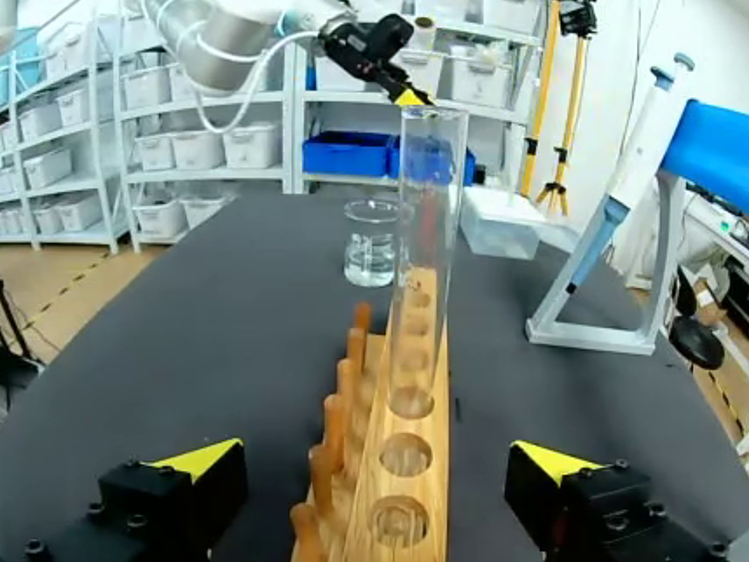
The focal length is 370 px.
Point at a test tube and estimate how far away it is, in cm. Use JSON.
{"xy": [432, 149], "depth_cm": 9.8}
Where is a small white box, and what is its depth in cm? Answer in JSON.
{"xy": [254, 143], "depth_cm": 167.9}
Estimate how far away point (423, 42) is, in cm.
125.9
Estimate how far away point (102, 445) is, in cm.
20.7
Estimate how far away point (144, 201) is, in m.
2.092
